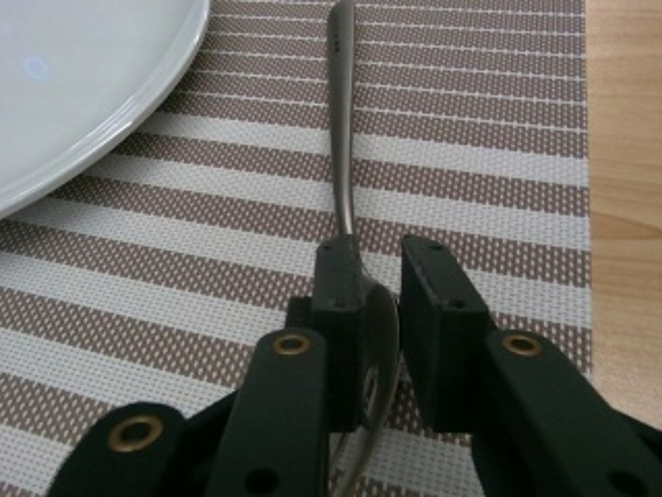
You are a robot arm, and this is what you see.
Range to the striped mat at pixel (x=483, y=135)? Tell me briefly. 14.6 centimeters, roughly.
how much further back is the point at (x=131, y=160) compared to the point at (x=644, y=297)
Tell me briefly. Approximately 4.9 centimeters.
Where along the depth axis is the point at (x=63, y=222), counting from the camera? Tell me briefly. About 14.9 centimeters from the camera.
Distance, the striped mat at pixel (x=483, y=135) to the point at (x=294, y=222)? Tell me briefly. 6.8 centimeters or so.
